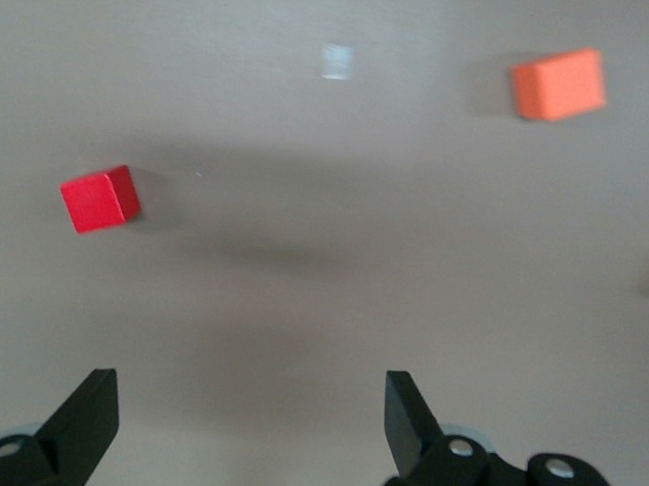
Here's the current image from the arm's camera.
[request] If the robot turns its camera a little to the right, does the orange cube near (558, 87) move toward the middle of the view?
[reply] yes
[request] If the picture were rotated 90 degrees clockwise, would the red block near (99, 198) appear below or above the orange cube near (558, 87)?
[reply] above
